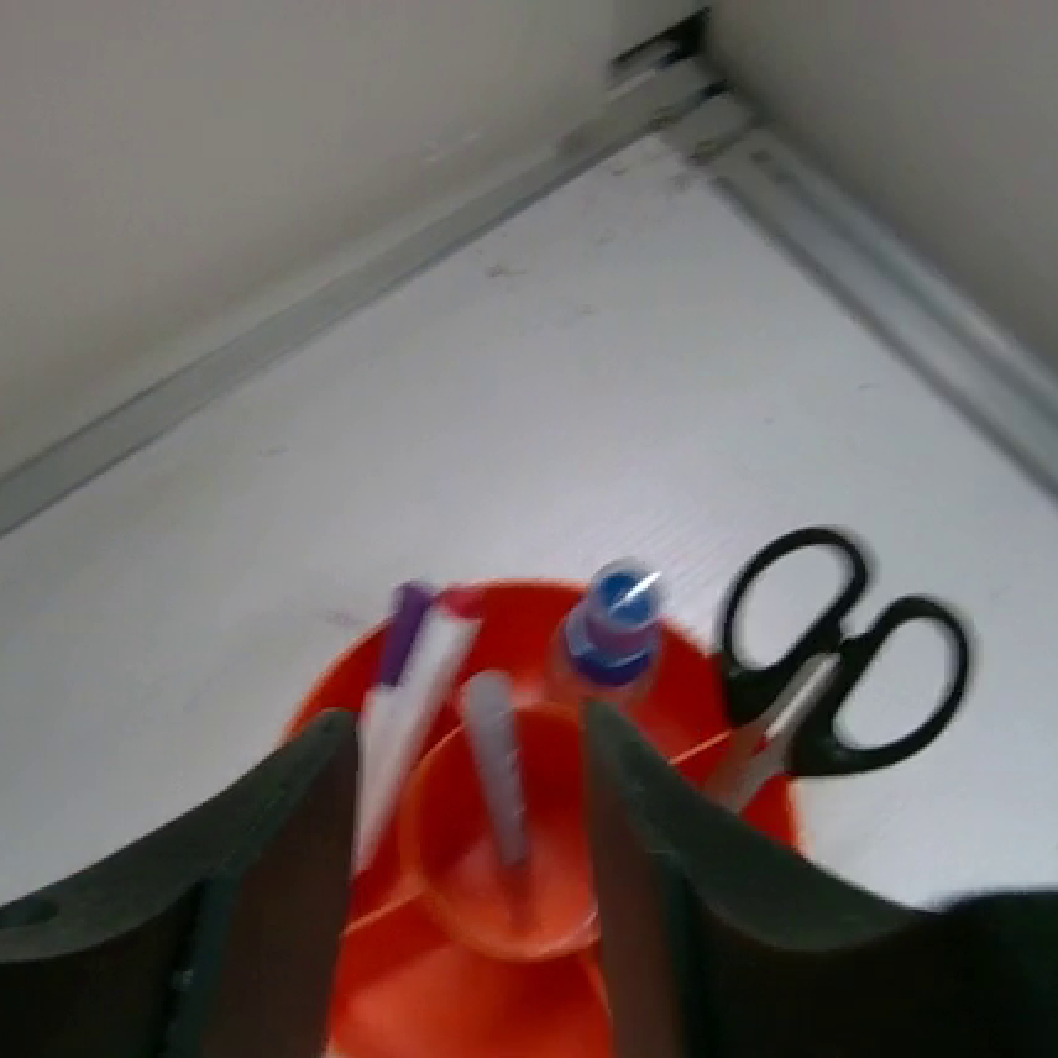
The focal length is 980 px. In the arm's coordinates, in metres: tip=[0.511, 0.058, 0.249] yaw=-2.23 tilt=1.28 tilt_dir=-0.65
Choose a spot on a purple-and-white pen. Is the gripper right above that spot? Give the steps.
Purple-and-white pen: pixel (396, 653)
Where the gripper would land: (503, 849)
Error right in the picture ≈ -0.030 m
Error up in the picture ≈ 0.054 m
Picture right, in the arm's axes = (cos(yaw), sin(yaw)) = (cos(-2.23), sin(-2.23)) = (-0.612, -0.790)
Picture up, in the arm's axes = (-sin(yaw), cos(yaw)) = (0.790, -0.612)
Move = error right · picture right + error up · picture up = -0.030 · (-0.612, -0.790) + 0.054 · (0.790, -0.612) = (0.061, -0.009) m
Target = tip + move = (0.511, 0.058) + (0.061, -0.009) = (0.572, 0.049) m
Length of the move = √(0.061² + (-0.009)²) = 0.062 m
Lined up (within 0.02 m)? 0.062 ≥ 0.02, so no
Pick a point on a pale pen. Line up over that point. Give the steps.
Pale pen: pixel (500, 765)
Where the gripper would land: (503, 849)
Error right in the picture ≈ 0.000 m
Error up in the picture ≈ 0.018 m
Picture right, in the arm's axes = (cos(yaw), sin(yaw)) = (cos(-2.23), sin(-2.23)) = (-0.612, -0.790)
Picture up, in the arm's axes = (-sin(yaw), cos(yaw)) = (0.790, -0.612)
Move = error right · picture right + error up · picture up = 0.000 · (-0.612, -0.790) + 0.018 · (0.790, -0.612) = (0.014, -0.011) m
Target = tip + move = (0.511, 0.058) + (0.014, -0.011) = (0.525, 0.047) m
Length of the move = √(0.014² + (-0.011)²) = 0.018 m
Already lined up (within 0.02 m)? 0.018 < 0.02, so yes
